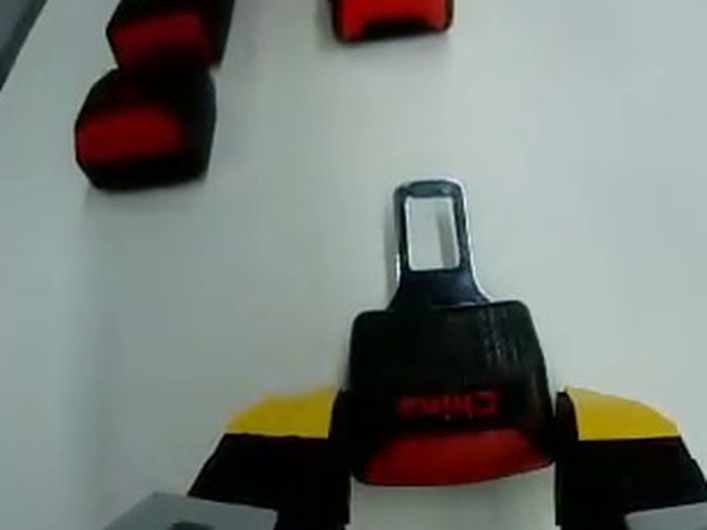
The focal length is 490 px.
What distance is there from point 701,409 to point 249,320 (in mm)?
150

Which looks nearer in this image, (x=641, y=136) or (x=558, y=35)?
(x=641, y=136)

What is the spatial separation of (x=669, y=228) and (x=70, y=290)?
8.85 inches

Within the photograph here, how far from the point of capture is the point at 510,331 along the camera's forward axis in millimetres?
127

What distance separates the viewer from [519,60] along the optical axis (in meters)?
0.188

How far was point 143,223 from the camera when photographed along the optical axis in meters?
0.172

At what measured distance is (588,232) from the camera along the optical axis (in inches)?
6.05

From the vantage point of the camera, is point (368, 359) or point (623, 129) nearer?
point (368, 359)

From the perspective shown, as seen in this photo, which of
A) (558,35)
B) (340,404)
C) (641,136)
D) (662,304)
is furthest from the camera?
(558,35)

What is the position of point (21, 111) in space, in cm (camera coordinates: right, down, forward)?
(-18.1, -7.1, 20.7)

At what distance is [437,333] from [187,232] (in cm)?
9.6

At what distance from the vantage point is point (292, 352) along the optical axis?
149 millimetres

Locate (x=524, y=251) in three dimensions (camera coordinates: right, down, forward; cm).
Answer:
(5.6, -0.4, 15.4)

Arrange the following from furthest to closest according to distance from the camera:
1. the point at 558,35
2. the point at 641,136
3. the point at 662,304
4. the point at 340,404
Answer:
the point at 558,35 → the point at 641,136 → the point at 662,304 → the point at 340,404

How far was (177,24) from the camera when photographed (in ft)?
0.551

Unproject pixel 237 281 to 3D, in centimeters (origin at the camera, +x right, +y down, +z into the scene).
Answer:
(-3.9, 0.6, 16.0)

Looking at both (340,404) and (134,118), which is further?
(134,118)

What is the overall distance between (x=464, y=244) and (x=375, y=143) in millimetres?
54

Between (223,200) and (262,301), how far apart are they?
0.042m

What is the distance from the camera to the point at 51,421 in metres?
0.145

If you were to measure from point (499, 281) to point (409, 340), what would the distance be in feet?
0.133

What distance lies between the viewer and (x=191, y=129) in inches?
6.16

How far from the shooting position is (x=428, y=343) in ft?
0.422
